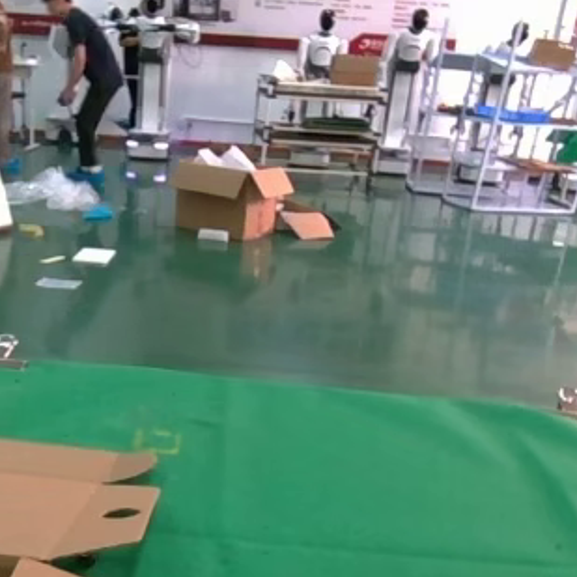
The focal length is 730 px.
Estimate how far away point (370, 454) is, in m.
0.62
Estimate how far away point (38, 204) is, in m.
4.49
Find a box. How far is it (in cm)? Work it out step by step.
Pixel: (226, 198)
Edges: (176, 197), (274, 205)
Span in the image = sqrt((274 - 176)**2 + (205 - 197)**2) = 98 px
Physical span ~ 56.8 cm
Distance from the camera = focal length * physical span / span in the image = 730 * 56.8 / 98 = 423.1 cm
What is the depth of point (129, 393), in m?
0.72
